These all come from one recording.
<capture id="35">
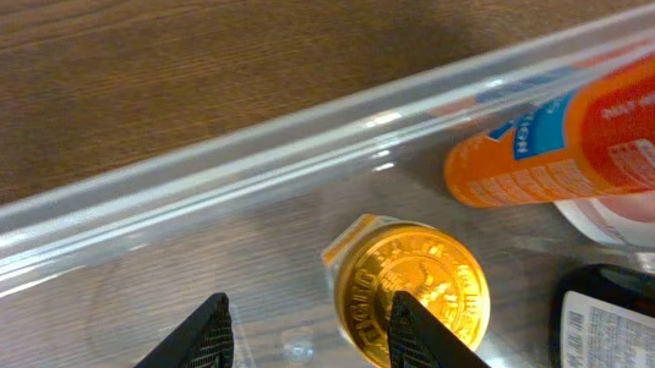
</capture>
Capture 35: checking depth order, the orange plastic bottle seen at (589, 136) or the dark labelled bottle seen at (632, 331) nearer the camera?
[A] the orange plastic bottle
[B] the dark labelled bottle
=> A
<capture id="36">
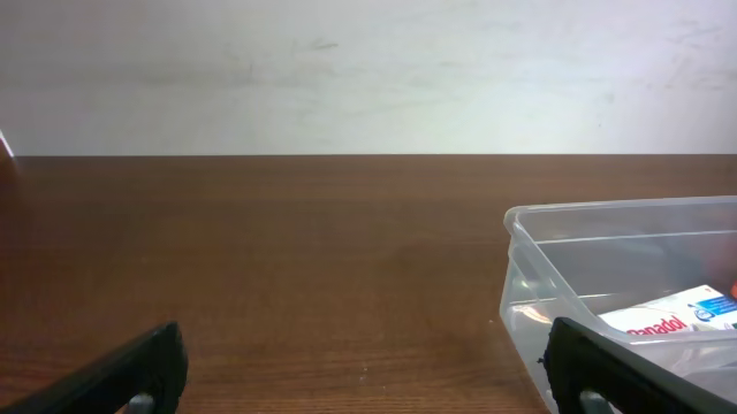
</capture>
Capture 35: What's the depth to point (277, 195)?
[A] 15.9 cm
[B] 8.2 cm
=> A
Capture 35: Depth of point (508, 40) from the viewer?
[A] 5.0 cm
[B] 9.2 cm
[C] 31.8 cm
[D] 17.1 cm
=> D
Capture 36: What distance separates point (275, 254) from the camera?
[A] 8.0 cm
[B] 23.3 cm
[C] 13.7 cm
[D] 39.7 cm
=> D
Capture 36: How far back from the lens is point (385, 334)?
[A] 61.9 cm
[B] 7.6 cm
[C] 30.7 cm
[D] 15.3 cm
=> C
